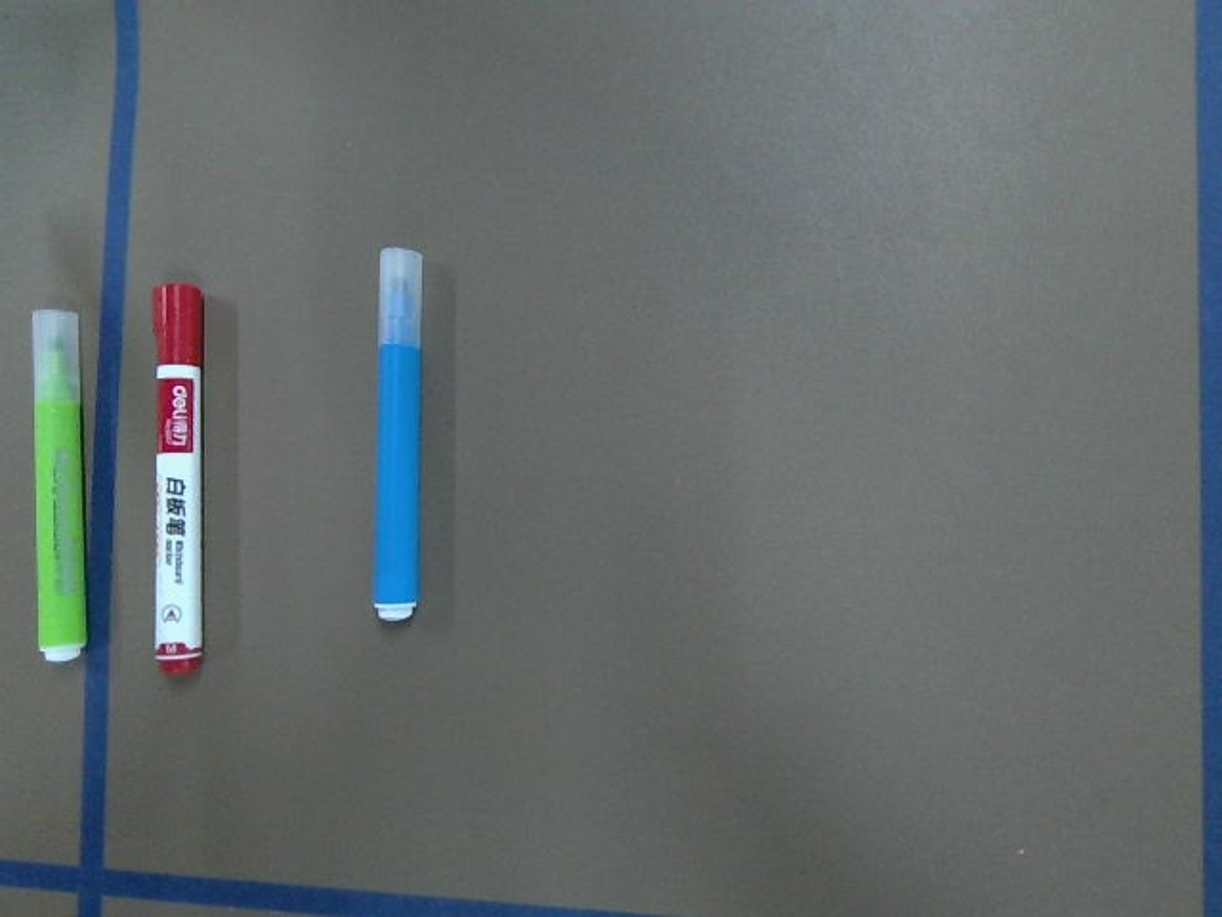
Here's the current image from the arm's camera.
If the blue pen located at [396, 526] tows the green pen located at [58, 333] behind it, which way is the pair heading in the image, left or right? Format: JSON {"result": "right"}
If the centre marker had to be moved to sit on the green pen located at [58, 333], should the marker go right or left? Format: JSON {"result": "left"}
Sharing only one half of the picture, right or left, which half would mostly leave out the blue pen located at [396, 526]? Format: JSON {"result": "right"}
